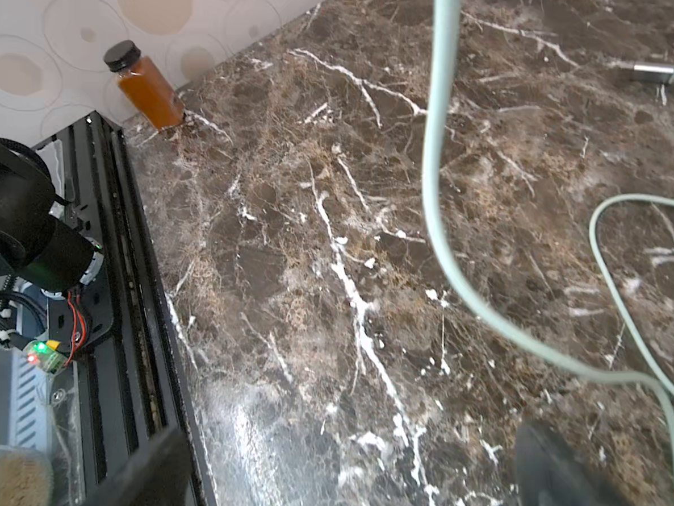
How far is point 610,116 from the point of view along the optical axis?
35.3 cm

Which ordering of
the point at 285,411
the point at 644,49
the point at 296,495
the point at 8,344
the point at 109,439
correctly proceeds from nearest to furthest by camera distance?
the point at 296,495, the point at 285,411, the point at 109,439, the point at 644,49, the point at 8,344

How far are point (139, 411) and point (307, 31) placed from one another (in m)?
0.52

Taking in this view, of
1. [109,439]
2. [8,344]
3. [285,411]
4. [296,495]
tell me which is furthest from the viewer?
[8,344]

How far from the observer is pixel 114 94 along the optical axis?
625 mm

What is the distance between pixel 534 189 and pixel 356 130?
20.4cm

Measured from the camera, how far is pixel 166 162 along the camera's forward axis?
513 mm

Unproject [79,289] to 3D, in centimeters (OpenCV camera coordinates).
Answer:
(-27.1, 3.4, 42.1)

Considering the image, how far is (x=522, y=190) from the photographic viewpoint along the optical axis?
1.127 feet

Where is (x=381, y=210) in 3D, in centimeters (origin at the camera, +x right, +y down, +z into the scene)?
(4.5, -4.0, 37.7)

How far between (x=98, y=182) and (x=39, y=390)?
0.26 metres

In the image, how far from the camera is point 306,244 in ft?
1.26

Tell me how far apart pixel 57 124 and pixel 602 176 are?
754 mm

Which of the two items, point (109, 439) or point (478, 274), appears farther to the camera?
point (109, 439)

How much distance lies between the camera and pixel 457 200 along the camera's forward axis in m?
0.36

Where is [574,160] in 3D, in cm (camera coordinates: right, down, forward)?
(22.3, -8.1, 34.2)

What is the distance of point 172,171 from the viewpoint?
500mm

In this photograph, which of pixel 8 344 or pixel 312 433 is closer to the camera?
pixel 312 433

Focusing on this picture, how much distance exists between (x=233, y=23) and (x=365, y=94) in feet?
1.06

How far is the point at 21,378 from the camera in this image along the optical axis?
401 millimetres

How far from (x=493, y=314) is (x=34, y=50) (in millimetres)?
679

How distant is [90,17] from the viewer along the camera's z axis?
1.785 ft
